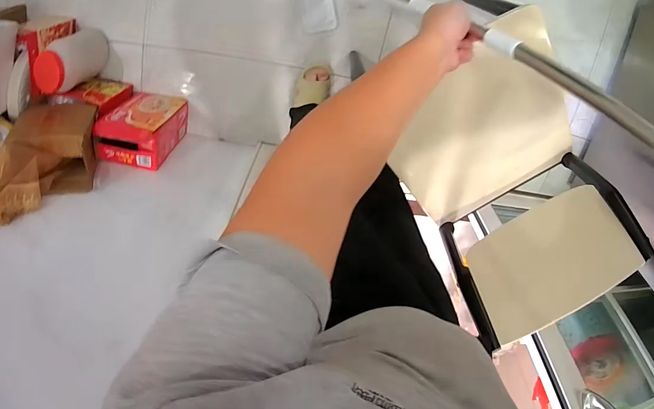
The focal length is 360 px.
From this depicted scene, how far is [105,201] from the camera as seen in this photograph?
81.8 cm

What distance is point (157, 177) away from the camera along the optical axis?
0.90m

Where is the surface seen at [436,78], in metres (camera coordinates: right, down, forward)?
(0.124, -0.143, 0.382)

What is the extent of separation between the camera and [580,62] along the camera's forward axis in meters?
0.95

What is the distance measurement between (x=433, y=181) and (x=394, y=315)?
44.2 centimetres

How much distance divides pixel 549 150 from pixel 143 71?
4.110 ft

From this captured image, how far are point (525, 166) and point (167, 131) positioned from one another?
1.00 meters

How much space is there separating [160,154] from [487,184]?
904 mm

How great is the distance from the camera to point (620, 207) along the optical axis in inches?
21.88

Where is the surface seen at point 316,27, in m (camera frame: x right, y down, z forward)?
(-0.041, -0.508, 0.961)

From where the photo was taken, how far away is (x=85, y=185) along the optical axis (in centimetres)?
80.5

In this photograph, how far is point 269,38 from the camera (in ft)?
3.21

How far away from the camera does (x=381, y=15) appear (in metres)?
0.96

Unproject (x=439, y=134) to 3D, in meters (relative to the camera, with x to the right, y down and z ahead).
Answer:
(0.238, -0.146, 0.734)

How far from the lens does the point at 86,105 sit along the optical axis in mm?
903

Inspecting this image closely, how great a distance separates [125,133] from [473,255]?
918 millimetres

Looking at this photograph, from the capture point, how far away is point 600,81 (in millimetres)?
993
